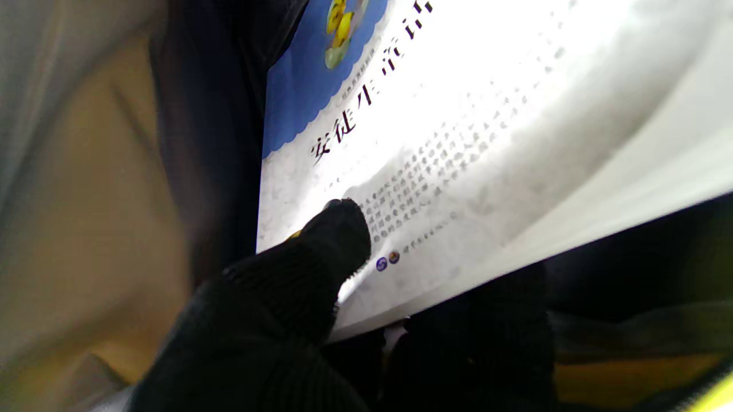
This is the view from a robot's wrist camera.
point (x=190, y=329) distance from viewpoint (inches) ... 2.3
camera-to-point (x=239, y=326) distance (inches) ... 2.4
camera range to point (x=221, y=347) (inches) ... 2.2
